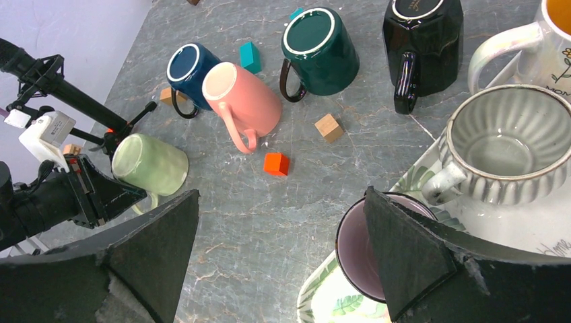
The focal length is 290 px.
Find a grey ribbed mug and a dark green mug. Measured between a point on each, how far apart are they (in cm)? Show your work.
Grey ribbed mug: pixel (505, 145), depth ≈ 29.3 cm
Dark green mug: pixel (320, 50), depth ≈ 34.8 cm
Difference across the image ≈ 21.5 cm
Depth difference = 34.8 − 29.3 = 5.5 cm
Total distance = √(difference across the image² + depth difference²) = √(21.5² + 5.5²) = 22.2 cm
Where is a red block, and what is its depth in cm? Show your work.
Pixel: (276, 163)
Opposite edges: (263, 164), (289, 164)
Apparent size = 289 − 263 = 26 px
Actual size ≈ 3.7 cm
Depth = focal length × actual size / apparent size = 290 × 3.7 / 26 = 41.3 cm
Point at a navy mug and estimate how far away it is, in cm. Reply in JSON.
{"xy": [191, 74], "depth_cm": 44.8}
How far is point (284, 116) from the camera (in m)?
0.446
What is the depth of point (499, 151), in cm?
29.4
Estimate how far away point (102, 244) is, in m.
0.078
